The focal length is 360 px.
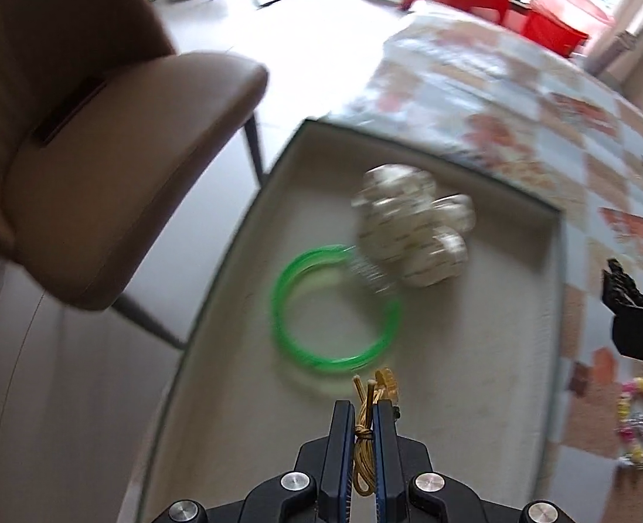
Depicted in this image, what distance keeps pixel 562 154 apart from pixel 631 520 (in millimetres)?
364

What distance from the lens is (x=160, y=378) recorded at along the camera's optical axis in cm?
74.8

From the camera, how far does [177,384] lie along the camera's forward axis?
0.19 m

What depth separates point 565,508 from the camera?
165mm

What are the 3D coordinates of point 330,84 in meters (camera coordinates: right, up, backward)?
(0.017, 0.639, -1.189)

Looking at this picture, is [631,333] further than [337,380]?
No

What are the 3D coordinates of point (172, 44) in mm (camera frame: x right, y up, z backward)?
(-300, 433, -574)

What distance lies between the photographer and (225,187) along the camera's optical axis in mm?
973

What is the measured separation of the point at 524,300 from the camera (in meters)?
0.23

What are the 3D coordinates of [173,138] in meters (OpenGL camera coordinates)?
(-0.212, 0.179, -0.465)

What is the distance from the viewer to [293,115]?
1107 mm

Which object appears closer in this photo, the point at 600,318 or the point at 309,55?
the point at 600,318

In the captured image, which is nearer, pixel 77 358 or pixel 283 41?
pixel 77 358

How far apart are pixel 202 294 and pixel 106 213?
45.3cm

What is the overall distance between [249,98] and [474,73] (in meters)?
0.33

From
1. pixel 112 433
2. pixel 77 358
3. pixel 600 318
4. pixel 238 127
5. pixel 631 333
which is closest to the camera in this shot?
pixel 631 333

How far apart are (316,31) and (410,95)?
135.3cm

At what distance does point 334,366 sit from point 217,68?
0.56 metres

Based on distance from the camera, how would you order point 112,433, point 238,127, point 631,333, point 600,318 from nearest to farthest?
point 631,333 → point 600,318 → point 238,127 → point 112,433

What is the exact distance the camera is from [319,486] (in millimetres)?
74

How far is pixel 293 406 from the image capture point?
0.646 feet

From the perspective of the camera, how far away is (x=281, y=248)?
24.3cm

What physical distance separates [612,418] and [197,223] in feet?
3.10
